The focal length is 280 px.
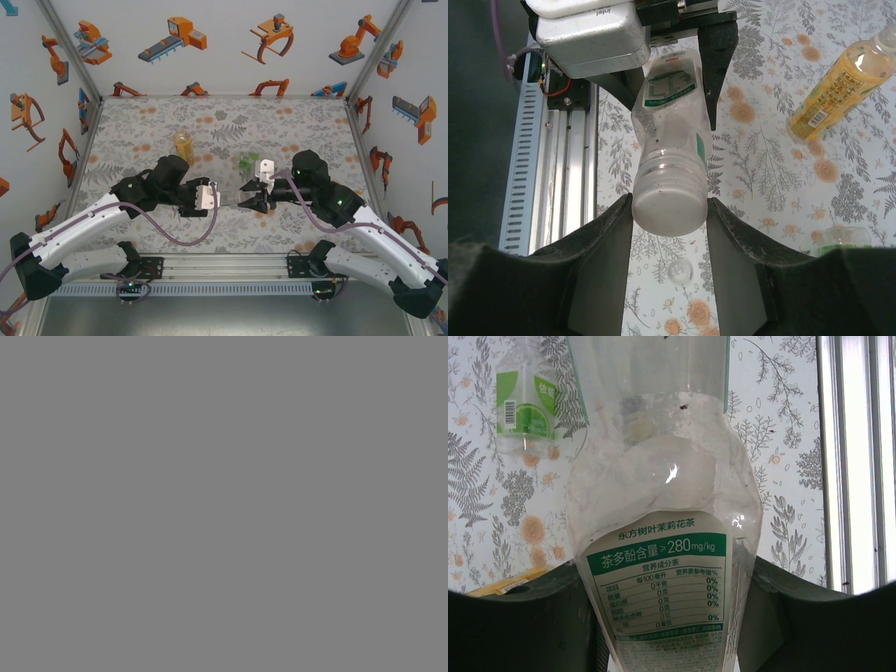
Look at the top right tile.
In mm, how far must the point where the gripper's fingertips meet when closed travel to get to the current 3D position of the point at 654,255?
265

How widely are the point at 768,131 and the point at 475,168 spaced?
0.482m

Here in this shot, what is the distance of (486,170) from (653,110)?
35.8 centimetres

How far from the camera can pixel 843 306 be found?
0.037 meters

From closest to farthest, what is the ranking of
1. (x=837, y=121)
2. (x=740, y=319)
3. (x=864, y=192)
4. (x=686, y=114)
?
(x=740, y=319)
(x=686, y=114)
(x=837, y=121)
(x=864, y=192)

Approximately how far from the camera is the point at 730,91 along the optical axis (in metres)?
0.513

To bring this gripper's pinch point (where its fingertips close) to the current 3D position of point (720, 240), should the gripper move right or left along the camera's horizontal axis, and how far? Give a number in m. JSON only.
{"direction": "right", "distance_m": 0.020}

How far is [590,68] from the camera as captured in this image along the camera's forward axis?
122 millimetres

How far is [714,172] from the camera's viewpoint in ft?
1.466

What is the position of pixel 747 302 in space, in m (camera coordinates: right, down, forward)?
(0.019, 0.035, 0.070)

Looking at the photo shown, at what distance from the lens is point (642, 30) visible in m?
0.109

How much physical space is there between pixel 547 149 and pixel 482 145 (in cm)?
10.1

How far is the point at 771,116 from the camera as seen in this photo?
49.8 cm

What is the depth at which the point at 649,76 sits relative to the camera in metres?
0.235

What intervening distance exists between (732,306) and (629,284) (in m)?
0.319

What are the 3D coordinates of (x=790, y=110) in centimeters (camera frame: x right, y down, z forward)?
(21.7, -10.5, 50.7)

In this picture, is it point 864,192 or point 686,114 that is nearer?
point 686,114

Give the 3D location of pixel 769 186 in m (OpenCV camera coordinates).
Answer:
(0.156, 0.032, 0.445)

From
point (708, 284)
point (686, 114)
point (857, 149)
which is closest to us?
point (686, 114)

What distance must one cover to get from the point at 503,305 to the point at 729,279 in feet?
0.226

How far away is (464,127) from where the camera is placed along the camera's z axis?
443mm

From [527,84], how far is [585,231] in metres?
0.483

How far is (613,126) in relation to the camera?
1.525 ft

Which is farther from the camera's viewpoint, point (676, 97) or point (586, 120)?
point (586, 120)

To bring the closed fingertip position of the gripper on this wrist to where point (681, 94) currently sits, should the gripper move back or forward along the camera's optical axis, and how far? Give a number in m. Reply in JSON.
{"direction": "forward", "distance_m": 0.045}

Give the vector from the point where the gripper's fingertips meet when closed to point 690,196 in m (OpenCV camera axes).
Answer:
(0.010, -0.005, -0.019)

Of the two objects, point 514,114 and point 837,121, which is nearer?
point 837,121
